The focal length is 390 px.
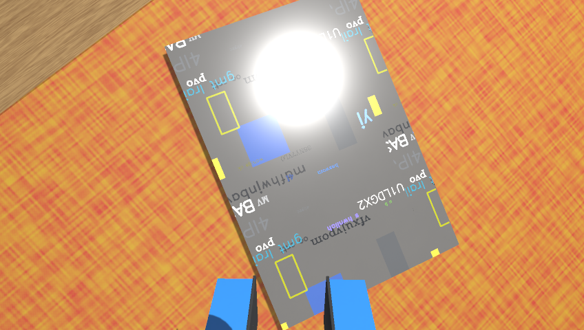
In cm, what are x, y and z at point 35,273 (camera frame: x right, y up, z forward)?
(-16.5, -7.0, 25.0)

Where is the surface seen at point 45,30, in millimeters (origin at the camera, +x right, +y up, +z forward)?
(-633, 345, 1001)

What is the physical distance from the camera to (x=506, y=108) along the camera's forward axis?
309mm

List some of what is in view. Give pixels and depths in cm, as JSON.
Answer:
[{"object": "book", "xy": [312, 150], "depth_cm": 27.2}]

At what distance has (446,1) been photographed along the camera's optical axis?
1.001ft

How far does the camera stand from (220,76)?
265 millimetres

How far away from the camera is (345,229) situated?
273 mm

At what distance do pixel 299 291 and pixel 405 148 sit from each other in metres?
0.127

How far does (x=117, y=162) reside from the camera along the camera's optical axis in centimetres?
26.1

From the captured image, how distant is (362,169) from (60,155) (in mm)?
203

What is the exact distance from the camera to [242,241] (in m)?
0.272

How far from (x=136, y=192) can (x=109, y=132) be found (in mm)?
44

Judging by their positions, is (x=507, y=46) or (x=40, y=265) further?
(x=507, y=46)

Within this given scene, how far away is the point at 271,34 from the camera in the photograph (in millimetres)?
272

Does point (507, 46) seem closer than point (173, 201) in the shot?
No

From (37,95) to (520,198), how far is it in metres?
0.358

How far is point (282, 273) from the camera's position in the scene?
0.265 metres
